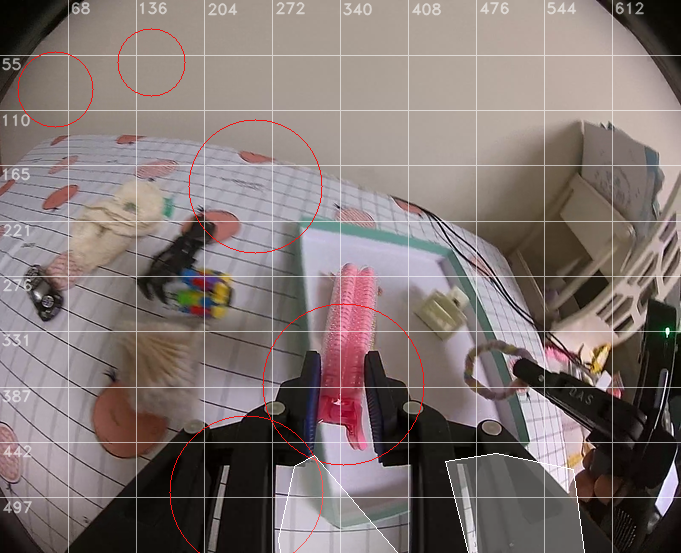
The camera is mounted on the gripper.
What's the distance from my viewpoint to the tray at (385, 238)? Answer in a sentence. That's 335mm.
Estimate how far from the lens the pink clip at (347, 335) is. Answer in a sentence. It's about 132mm away.
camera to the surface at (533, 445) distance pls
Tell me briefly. 231mm or so.
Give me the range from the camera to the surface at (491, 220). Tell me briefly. Somewhere near 507mm.
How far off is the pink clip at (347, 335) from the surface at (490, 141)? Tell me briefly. Just about 478mm.
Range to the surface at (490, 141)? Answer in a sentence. The depth is 366mm.
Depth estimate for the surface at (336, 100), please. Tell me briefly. Around 341mm.
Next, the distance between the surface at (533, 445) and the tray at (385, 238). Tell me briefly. Roughly 354mm in a straight line.
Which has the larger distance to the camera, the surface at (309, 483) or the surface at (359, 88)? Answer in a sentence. It would be the surface at (359, 88).
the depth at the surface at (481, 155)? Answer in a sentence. That's 392mm.
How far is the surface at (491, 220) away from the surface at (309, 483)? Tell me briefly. ~598mm
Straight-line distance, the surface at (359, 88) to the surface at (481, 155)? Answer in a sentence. It comes to 257mm.
